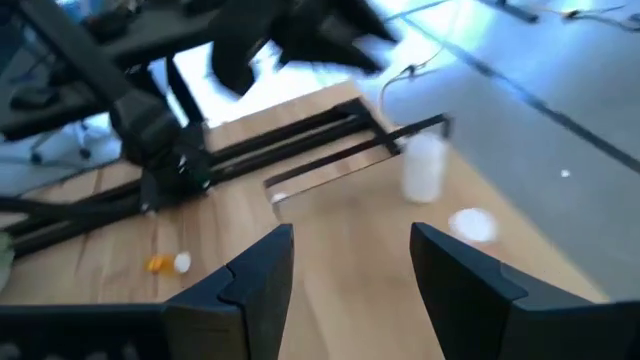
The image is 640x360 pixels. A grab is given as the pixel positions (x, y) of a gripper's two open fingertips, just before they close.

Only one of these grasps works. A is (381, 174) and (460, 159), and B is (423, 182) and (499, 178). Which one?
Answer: A

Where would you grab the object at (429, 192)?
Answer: [[387, 169], [457, 164]]

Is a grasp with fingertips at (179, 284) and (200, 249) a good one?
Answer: No

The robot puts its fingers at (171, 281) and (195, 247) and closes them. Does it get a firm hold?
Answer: Yes

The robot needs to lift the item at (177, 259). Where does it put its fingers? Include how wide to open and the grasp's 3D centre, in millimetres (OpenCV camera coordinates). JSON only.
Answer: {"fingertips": [[175, 280], [187, 249]], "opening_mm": 50, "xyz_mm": [-212, 123, 472]}

